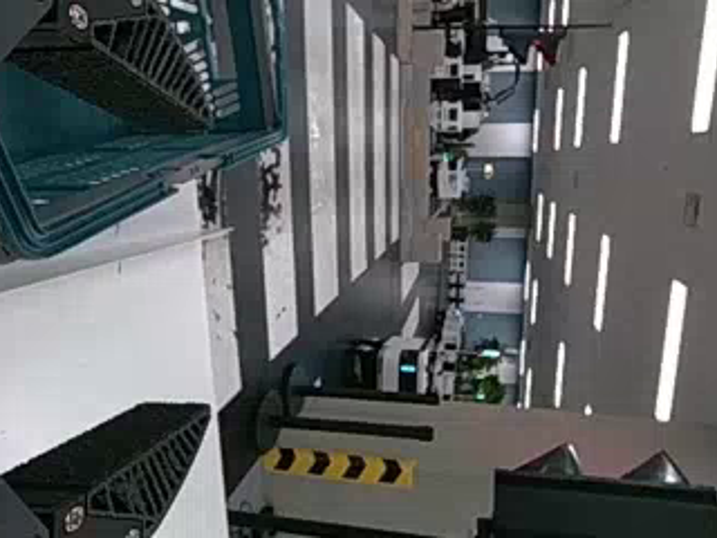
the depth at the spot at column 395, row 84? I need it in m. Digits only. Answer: 5.757
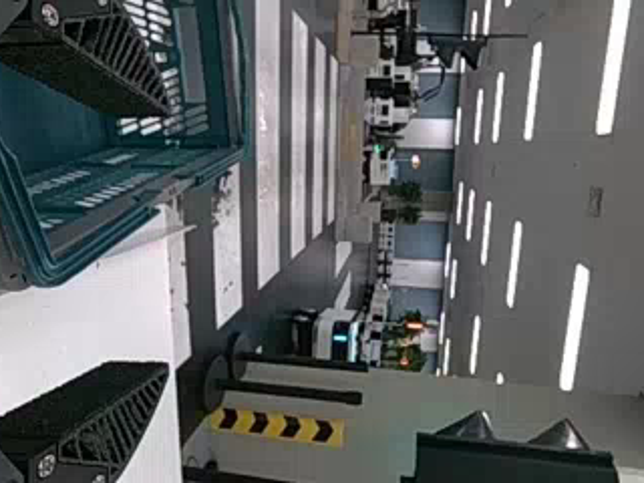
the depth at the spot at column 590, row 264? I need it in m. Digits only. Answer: 3.695
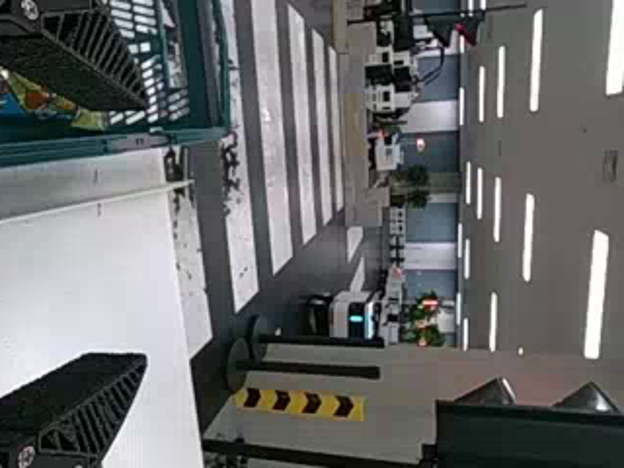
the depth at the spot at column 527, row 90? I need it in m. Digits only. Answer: 6.039
